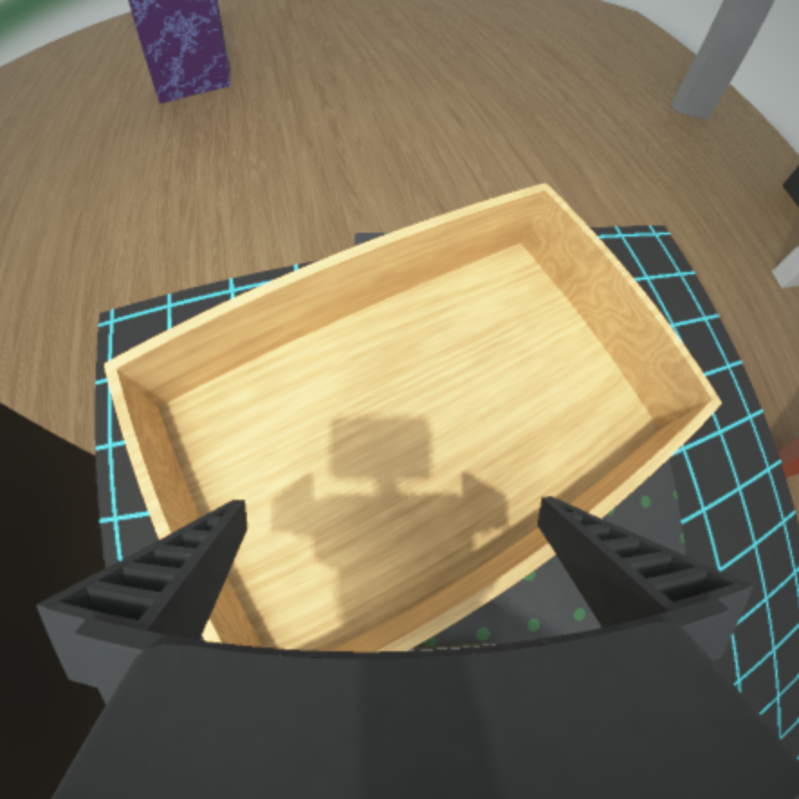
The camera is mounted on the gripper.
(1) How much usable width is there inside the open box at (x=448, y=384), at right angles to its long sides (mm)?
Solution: 216
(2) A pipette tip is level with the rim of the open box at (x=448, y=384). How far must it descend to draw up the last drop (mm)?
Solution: 72
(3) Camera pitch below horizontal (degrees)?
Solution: 68
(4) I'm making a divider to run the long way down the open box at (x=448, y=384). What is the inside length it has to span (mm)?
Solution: 356
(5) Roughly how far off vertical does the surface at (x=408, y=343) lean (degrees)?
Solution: 90
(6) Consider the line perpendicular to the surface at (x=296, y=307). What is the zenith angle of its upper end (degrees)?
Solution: 90
